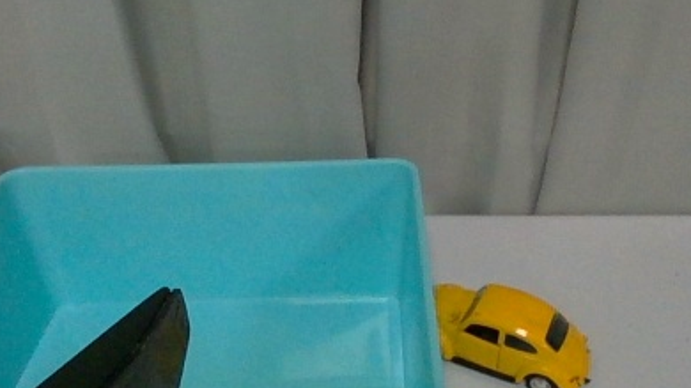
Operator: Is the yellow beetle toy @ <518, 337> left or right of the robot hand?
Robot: Confirmed: right.
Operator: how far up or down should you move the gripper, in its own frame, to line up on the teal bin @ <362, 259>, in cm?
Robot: The up/down move of the end effector in its own frame that lines it up with the teal bin @ <362, 259> is 21cm down.
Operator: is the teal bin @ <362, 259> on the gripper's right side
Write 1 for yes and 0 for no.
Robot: 0
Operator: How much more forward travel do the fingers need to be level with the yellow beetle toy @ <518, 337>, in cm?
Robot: About 20cm along the axis.
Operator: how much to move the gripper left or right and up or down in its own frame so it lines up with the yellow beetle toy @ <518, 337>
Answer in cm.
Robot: It's 6cm right and 22cm down in the gripper's frame.
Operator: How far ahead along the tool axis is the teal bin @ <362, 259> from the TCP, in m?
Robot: 0.27m.
